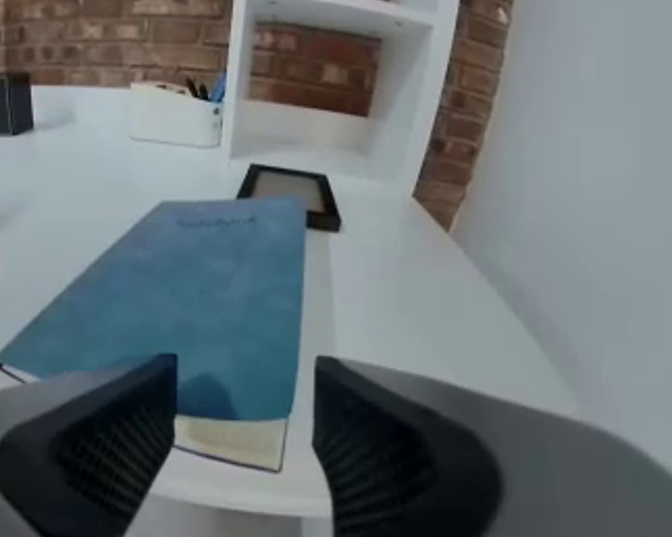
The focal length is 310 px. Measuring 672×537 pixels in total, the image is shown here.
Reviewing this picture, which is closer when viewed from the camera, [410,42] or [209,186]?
[209,186]

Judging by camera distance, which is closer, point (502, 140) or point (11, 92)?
point (11, 92)

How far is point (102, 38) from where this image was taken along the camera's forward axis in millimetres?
449

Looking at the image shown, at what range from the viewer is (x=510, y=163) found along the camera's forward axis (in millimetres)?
685

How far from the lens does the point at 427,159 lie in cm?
77.6

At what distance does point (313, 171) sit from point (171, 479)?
1.423ft

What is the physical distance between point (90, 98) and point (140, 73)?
131mm

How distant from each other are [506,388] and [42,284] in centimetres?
31.5

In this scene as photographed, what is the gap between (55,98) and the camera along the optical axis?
1.458 ft

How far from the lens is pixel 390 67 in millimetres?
501

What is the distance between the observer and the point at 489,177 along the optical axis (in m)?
0.755

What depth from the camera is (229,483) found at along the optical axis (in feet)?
0.387

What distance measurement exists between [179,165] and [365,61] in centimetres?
47.9

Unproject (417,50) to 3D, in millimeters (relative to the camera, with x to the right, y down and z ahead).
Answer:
(138, -306, 406)

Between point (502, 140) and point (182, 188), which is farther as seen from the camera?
point (502, 140)

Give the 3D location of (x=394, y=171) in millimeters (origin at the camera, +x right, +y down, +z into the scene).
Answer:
(94, -145, 482)

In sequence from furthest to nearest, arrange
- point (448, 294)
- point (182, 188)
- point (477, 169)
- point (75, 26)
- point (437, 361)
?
point (477, 169)
point (75, 26)
point (182, 188)
point (448, 294)
point (437, 361)

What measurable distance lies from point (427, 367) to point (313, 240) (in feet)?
0.499

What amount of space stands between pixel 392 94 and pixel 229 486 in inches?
22.02

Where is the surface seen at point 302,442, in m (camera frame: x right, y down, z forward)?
(-0.012, 0.082, 0.145)

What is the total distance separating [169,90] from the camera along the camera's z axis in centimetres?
40.9

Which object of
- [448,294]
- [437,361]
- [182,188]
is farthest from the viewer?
[182,188]

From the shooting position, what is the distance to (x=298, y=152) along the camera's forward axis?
0.536 meters
